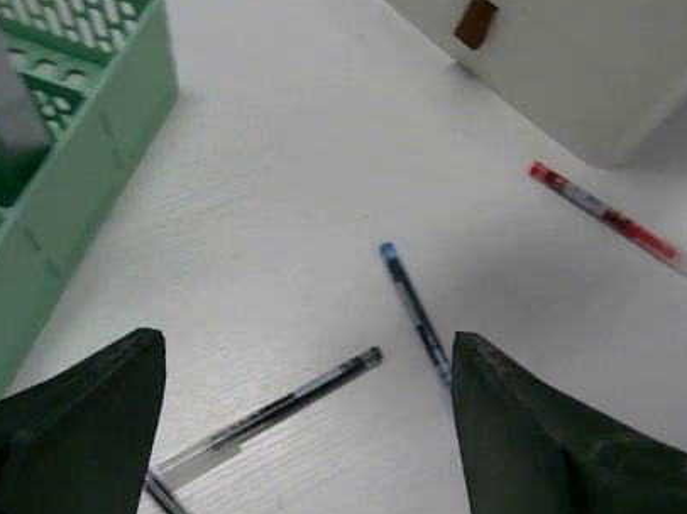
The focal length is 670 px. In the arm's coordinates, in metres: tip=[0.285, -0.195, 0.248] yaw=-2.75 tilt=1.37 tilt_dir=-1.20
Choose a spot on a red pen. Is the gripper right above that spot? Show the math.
Red pen: at (610, 217)
Going straight down, the gripper lands at: (271, 501)
Offset right in the picture ~ 0.222 m
Offset up in the picture ~ 0.189 m
Picture right, in the arm's axes = (cos(yaw), sin(yaw)) = (cos(-2.75), sin(-2.75)) = (-0.924, -0.382)
Picture up, in the arm's axes = (-sin(yaw), cos(yaw)) = (0.382, -0.924)
Move = offset right * picture right + offset up * picture up = 0.222 * (-0.924, -0.382) + 0.189 * (0.382, -0.924) = (-0.133, -0.259) m
New position = tip + move = (0.285, -0.195) + (-0.133, -0.259) = (0.152, -0.454) m
Length of the move = sqrt((-0.133)**2 + (-0.259)**2) = 0.291 m
Lined up (within 0.02 m)? 0.291 >= 0.02, so no
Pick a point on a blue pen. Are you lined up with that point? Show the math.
Blue pen: at (388, 254)
Going straight down, the gripper lands at: (271, 501)
Offset right in the picture ~ 0.068 m
Offset up in the picture ~ 0.151 m
Picture right, in the arm's axes = (cos(yaw), sin(yaw)) = (cos(-2.75), sin(-2.75)) = (-0.924, -0.382)
Picture up, in the arm's axes = (-sin(yaw), cos(yaw)) = (0.382, -0.924)
Move = offset right * picture right + offset up * picture up = 0.068 * (-0.924, -0.382) + 0.151 * (0.382, -0.924) = (-0.005, -0.166) m
New position = tip + move = (0.285, -0.195) + (-0.005, -0.166) = (0.280, -0.361) m
Length of the move = sqrt((-0.005)**2 + (-0.166)**2) = 0.166 m
Lined up (within 0.02 m)? 0.166 >= 0.02, so no
